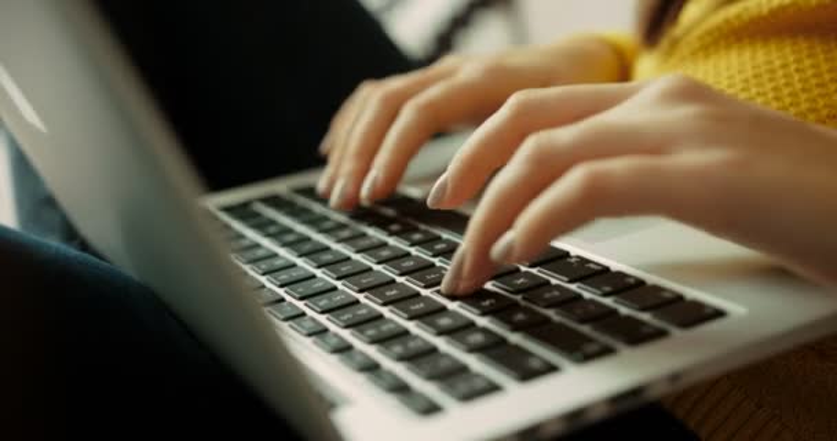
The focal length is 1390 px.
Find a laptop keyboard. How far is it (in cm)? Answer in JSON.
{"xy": [431, 328], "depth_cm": 48.4}
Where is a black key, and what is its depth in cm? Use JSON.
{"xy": [569, 342], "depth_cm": 45.9}
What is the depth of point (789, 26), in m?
0.633
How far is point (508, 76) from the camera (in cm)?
69.6
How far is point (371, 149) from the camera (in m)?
0.676
